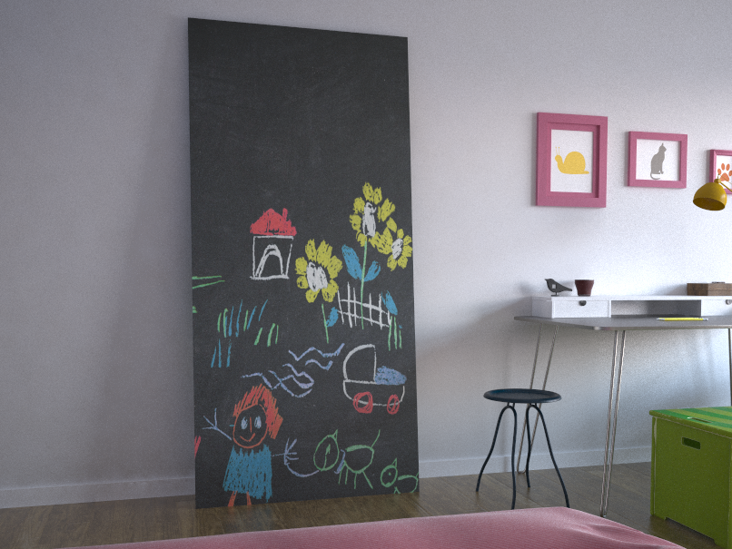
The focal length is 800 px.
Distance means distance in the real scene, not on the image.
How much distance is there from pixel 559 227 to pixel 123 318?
2063 mm

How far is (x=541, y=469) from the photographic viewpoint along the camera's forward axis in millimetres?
3867

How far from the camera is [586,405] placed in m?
3.94

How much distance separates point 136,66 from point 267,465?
68.4 inches

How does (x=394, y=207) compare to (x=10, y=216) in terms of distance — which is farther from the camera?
(x=394, y=207)

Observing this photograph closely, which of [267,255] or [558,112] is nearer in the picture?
[267,255]

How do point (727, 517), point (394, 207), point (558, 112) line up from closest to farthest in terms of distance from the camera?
point (727, 517) → point (394, 207) → point (558, 112)

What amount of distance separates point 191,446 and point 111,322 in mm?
625

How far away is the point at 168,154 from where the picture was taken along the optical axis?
11.2ft

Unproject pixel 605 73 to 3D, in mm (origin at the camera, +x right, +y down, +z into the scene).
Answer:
(1167, -980, 3959)

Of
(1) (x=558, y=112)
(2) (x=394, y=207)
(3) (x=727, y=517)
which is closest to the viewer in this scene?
(3) (x=727, y=517)

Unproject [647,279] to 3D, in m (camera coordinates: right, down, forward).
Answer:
(1.42, 0.03, 4.03)

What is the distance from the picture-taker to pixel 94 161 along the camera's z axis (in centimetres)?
334

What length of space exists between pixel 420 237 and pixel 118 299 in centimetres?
136

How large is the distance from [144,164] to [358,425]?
1.42m

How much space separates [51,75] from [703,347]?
3.33m

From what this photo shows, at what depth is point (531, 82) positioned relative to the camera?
386cm

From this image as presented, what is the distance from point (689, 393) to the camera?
4.10 m

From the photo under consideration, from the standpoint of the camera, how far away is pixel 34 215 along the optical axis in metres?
3.28

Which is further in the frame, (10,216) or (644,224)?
(644,224)

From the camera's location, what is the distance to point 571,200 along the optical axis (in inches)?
153

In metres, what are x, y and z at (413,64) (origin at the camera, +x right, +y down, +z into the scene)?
(0.22, -0.95, 3.70)

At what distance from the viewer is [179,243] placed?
3.43 m
